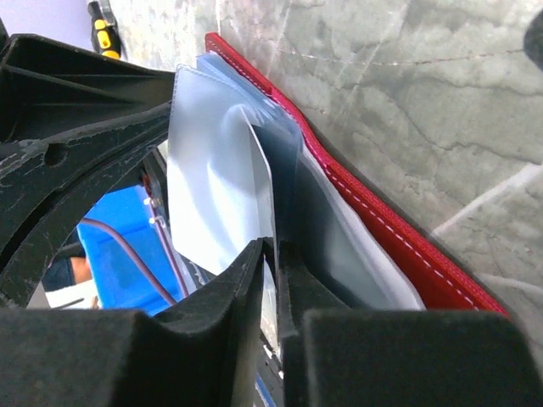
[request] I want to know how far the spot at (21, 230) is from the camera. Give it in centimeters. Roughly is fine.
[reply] 13 cm
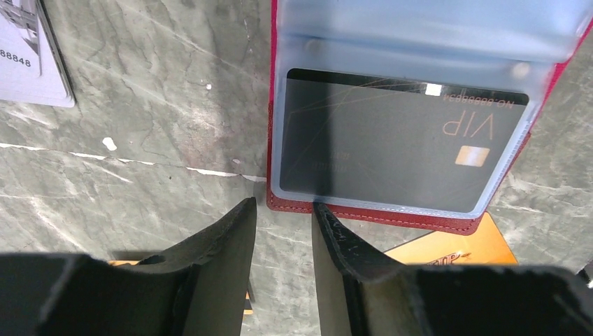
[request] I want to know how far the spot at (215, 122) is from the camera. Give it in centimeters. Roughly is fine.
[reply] 13 cm
